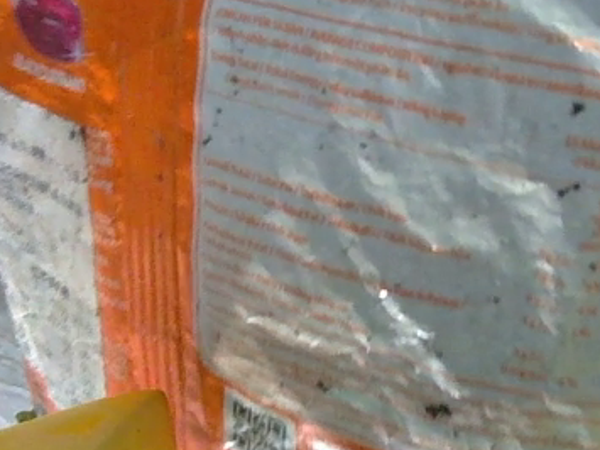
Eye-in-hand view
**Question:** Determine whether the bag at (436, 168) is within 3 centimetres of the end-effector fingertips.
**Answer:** No.

